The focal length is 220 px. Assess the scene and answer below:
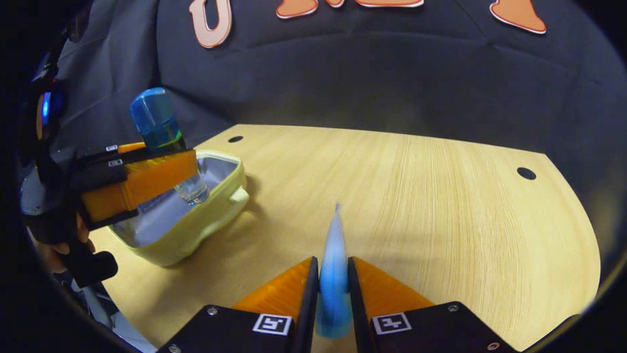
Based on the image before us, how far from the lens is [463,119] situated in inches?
16.56

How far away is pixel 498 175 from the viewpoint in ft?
1.093

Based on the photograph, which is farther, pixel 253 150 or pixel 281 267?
pixel 253 150

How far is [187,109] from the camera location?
2.755ft

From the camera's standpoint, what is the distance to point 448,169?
0.389 m

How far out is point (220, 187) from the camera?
0.335 metres

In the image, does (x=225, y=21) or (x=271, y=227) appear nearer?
(x=271, y=227)

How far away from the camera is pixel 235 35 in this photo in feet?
1.643

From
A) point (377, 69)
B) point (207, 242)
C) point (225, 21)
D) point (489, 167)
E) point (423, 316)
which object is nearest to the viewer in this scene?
point (423, 316)

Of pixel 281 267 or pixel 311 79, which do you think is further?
pixel 311 79

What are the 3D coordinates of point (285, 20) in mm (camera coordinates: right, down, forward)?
(-86, -457, 414)

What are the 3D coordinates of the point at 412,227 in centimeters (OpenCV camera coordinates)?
(14.7, 9.0, 29.0)

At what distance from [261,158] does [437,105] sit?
0.476 m

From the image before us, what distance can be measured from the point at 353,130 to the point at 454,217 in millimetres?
415

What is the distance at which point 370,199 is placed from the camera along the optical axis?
0.363 metres

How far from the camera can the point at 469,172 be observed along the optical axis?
364 mm

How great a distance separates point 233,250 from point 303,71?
51.6 cm

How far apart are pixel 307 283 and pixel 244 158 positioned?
0.516 metres

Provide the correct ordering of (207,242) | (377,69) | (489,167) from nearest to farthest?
(207,242) → (489,167) → (377,69)

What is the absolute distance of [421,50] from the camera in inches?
13.53

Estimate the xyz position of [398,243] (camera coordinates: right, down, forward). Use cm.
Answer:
(11.8, 10.9, 27.4)

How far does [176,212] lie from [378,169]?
1.485 feet

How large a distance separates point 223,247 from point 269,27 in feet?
1.994
